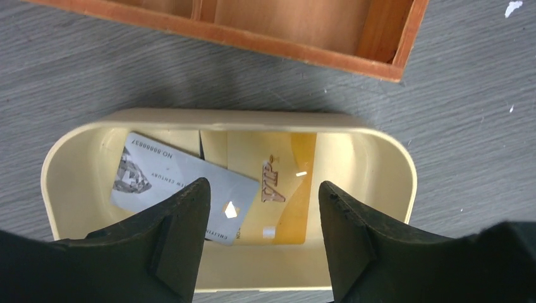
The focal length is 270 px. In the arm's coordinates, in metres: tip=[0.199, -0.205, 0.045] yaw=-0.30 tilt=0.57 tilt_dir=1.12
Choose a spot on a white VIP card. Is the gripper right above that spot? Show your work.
White VIP card: at (157, 170)
Where the gripper would land: (259, 168)
Offset right in the picture ≈ -0.065 m
Offset up in the picture ≈ 0.000 m
Picture right, in the arm's axes = (cos(yaw), sin(yaw)) = (cos(-0.30), sin(-0.30)) = (0.955, -0.296)
Picture up, in the arm's axes = (-sin(yaw), cos(yaw)) = (0.296, 0.955)
Move = offset right × picture right + offset up × picture up = -0.065 × (0.955, -0.296) + 0.000 × (0.296, 0.955) = (-0.062, 0.019) m
Goal = tip + move = (0.199, -0.205) + (-0.062, 0.019) = (0.137, -0.186) m
Distance to move = √((-0.062)² + 0.019²) = 0.065 m
Lined up (within 0.02 m)? 0.065 ≥ 0.02, so no
